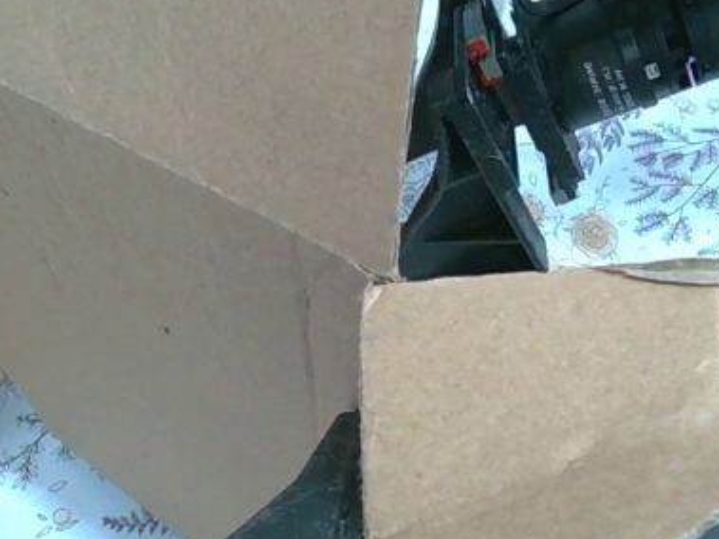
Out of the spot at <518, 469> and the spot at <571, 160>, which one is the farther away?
The spot at <571, 160>

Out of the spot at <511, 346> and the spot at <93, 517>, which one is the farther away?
The spot at <93, 517>

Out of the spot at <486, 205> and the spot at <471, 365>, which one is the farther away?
The spot at <486, 205>

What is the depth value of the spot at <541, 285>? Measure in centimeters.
9.0 cm

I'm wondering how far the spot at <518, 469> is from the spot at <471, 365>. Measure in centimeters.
1.2 cm

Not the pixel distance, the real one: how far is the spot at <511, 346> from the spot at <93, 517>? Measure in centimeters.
33.0 cm

